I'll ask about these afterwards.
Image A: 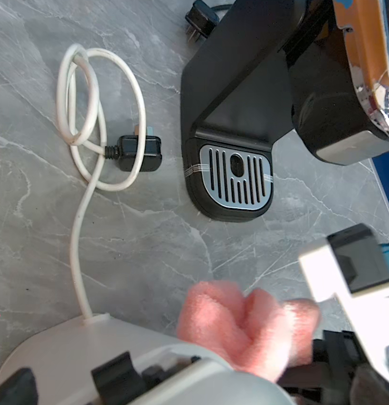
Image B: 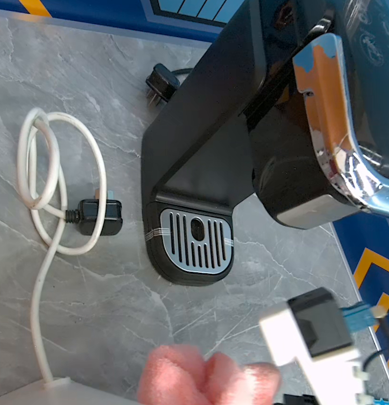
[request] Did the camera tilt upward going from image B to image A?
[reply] no
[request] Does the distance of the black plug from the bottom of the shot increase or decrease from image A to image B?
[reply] decrease
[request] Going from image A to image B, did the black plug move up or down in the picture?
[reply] down
